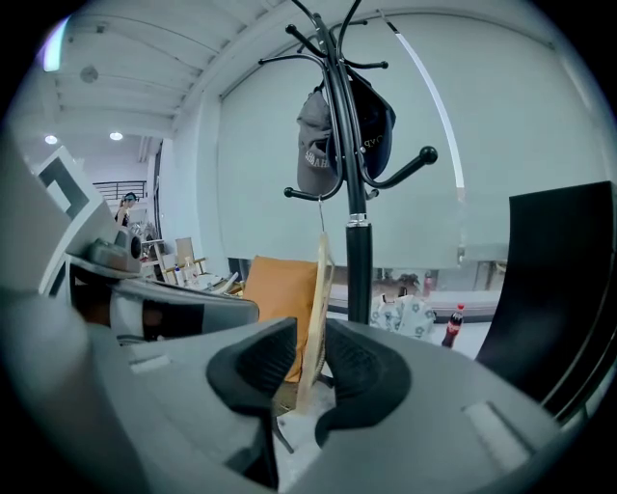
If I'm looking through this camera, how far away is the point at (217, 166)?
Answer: It's 1185 mm away.
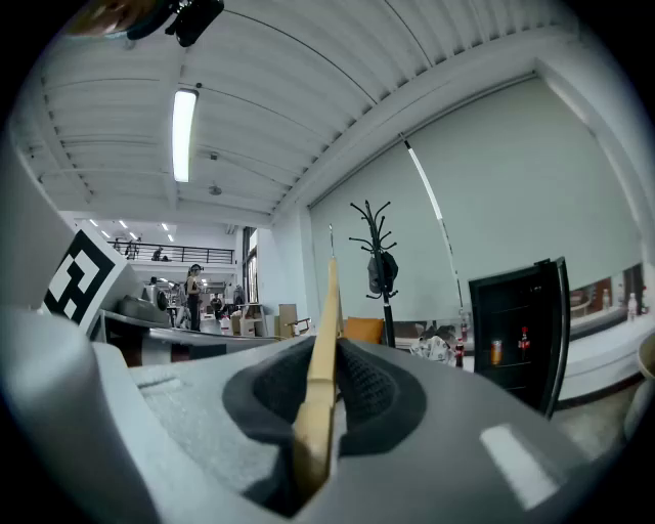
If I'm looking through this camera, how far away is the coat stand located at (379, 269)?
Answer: It's 1015 mm away.
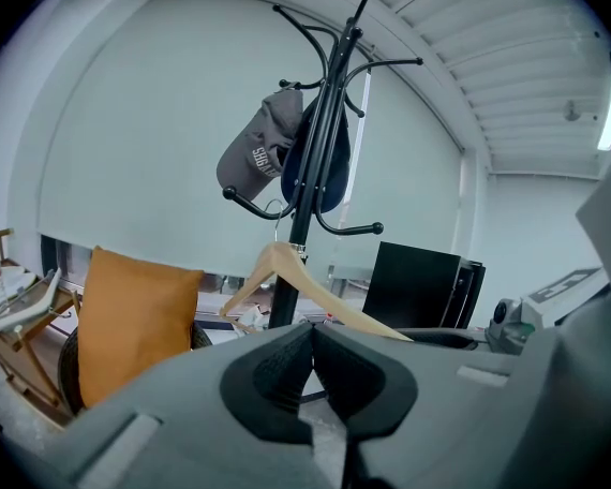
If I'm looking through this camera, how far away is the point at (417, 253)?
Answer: It's 547 mm away.
